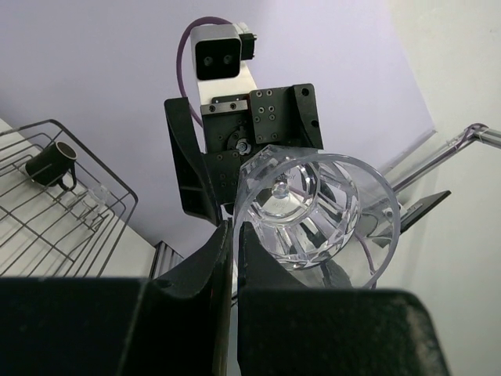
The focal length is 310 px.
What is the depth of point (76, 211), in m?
0.681
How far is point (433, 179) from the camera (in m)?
1.011
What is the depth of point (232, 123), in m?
0.300
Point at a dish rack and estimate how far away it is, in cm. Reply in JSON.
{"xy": [48, 239], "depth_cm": 57.7}
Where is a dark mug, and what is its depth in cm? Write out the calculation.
Location: (48, 168)
Edge pixels: (50, 186), (51, 144)
Size in pixels = sqrt((51 - 50)^2 + (186 - 144)^2) = 42 px
Real size ≈ 8.8 cm
Distance = focal length * real size / size in pixels = 310 * 8.8 / 42 = 65.0 cm
